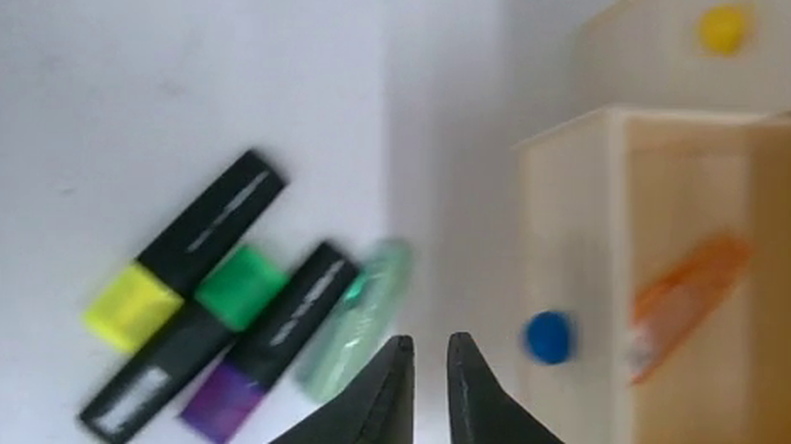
### Going to the yellow cap near (138, 300) and then back again, does the gripper move rightward first, in the camera's view?
no

### Asked which side of the blue knob the yellow cap near (138, 300) is on, which answer would be the truth, left or right?
left

### For a grab at the centre of this view, which way would the grab be too far relative to the blue knob, left or right?
left

